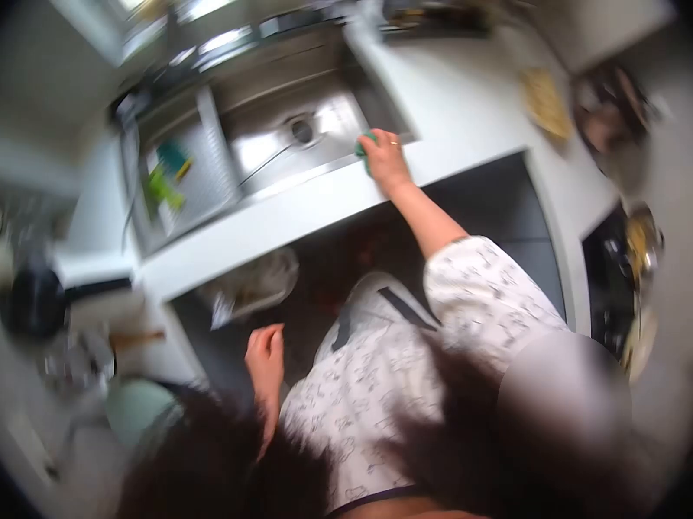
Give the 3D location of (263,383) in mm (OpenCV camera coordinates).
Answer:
(-136, 207, 394)

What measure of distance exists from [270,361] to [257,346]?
3.6 cm

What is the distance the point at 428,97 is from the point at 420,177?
0.195 metres

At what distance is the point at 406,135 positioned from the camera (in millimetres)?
531

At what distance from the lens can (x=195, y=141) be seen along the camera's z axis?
0.564 metres

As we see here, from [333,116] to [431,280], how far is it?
1.924 feet

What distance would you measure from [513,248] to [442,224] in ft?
2.547

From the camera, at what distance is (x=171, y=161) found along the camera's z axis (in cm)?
55.3

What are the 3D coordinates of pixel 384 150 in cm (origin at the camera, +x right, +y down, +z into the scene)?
(7.0, -19.8, 45.5)

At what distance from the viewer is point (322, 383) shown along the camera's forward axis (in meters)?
0.364

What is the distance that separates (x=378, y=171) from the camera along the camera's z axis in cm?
46.8

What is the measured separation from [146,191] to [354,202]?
1.791ft

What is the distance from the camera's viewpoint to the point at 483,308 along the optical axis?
0.221 m

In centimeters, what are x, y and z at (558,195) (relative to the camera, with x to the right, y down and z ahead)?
(60.1, -17.0, 56.4)

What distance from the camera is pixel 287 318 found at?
1.219 metres

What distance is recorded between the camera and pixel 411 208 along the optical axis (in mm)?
419

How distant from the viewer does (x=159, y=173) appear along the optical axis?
0.548 m
